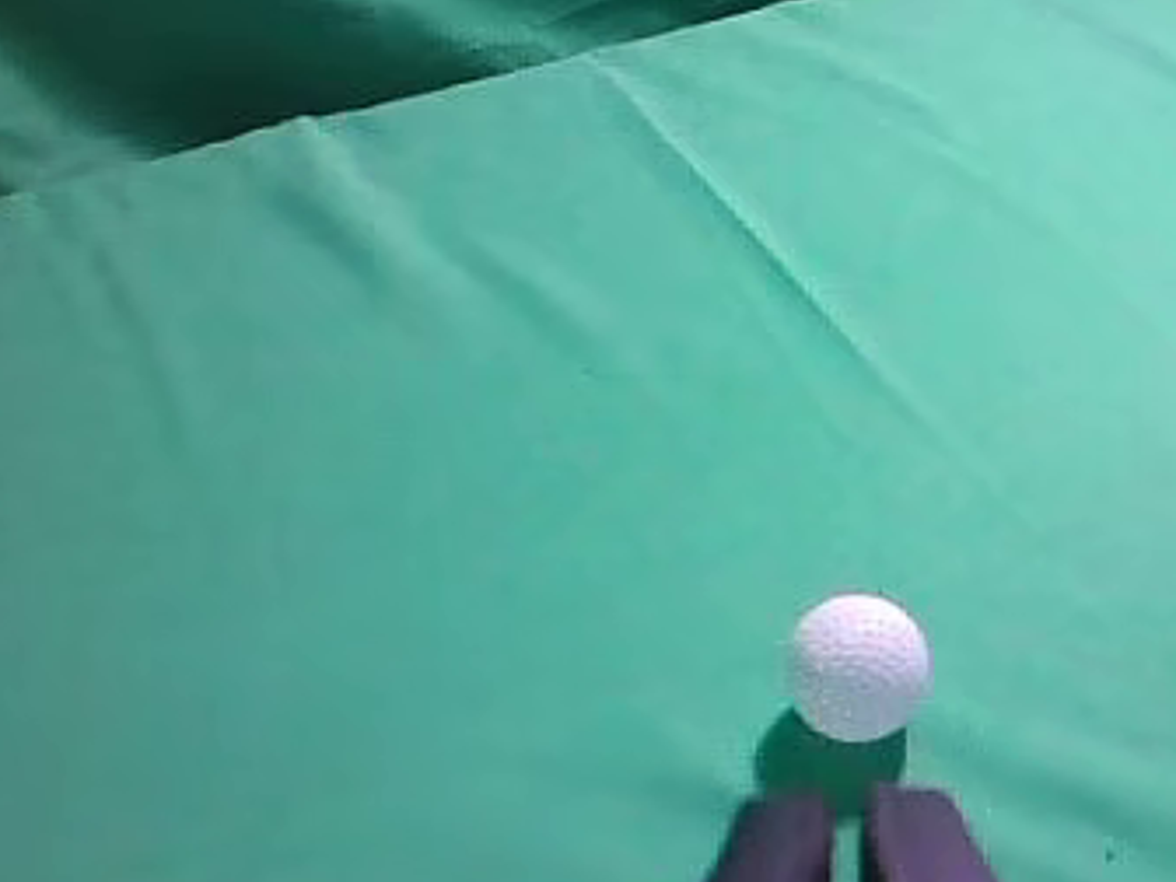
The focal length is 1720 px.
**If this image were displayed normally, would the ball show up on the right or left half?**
right

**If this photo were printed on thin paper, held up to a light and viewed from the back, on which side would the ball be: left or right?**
left

